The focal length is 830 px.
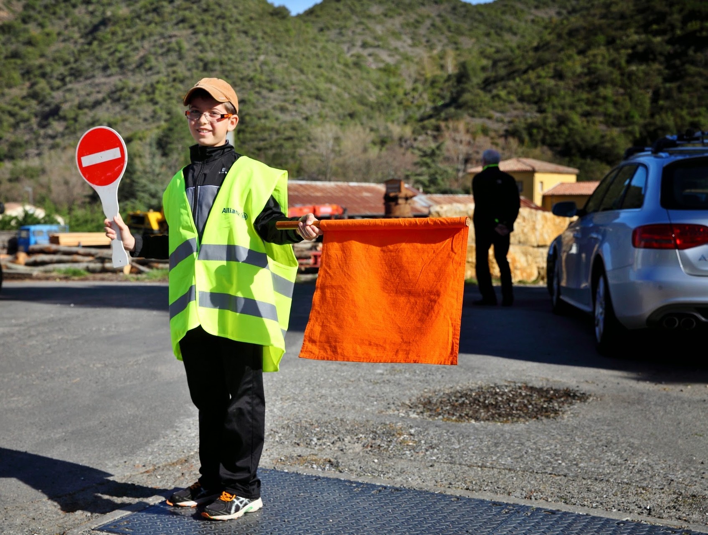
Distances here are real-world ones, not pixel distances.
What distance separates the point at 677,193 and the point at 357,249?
400 centimetres

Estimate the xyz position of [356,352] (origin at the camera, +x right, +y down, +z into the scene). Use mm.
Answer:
(12, 357, 3471)

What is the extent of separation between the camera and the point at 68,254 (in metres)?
23.9

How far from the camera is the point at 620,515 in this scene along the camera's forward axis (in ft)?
11.5

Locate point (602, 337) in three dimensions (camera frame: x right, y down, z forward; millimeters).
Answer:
(2171, 609, 7230)

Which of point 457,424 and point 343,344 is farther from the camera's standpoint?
point 457,424

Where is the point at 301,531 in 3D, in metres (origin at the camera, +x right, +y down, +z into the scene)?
(-0.21, 1.07, 3.34)

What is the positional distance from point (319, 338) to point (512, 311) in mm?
7120

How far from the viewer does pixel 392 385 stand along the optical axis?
618cm

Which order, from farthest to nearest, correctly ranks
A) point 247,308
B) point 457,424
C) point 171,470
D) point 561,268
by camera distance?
point 561,268, point 457,424, point 171,470, point 247,308

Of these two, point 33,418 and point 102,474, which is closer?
point 102,474

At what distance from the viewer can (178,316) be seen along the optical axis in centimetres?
335

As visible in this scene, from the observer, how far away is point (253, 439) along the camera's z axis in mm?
3416

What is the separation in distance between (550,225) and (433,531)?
44.2 feet

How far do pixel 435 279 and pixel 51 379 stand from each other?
172 inches

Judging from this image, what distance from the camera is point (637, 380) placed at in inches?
250

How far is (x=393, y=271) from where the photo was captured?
3.46 metres

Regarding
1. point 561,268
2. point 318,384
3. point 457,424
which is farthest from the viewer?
point 561,268

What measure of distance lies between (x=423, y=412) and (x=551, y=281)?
5.58 metres

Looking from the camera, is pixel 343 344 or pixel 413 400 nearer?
pixel 343 344

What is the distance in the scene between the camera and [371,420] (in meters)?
5.13

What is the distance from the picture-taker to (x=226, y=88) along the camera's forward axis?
11.4 feet

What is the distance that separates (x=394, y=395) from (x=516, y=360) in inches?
69.1
